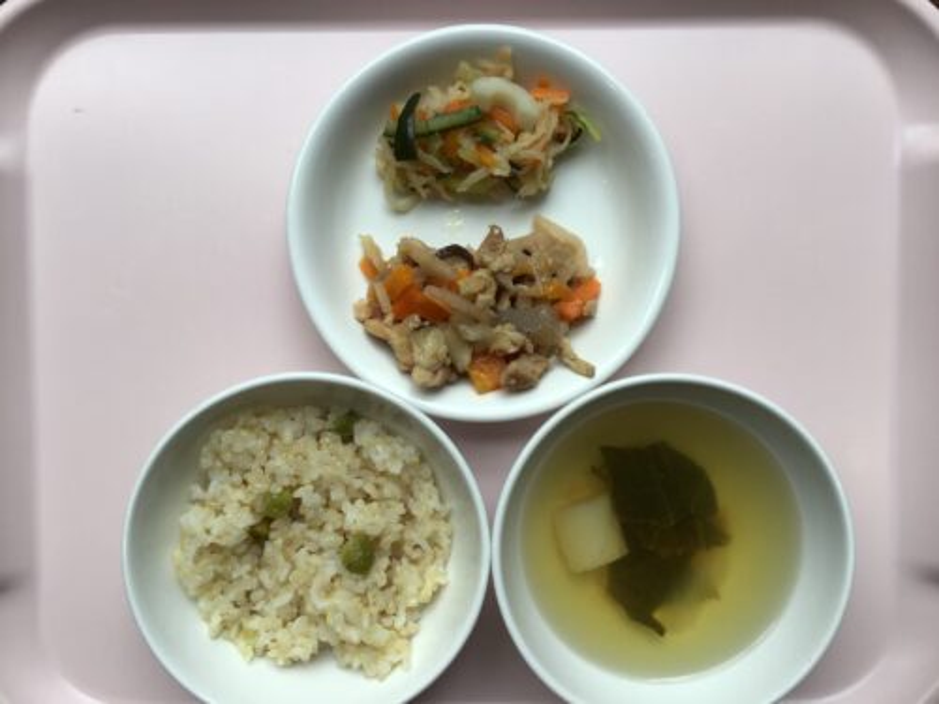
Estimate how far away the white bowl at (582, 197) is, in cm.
30.4
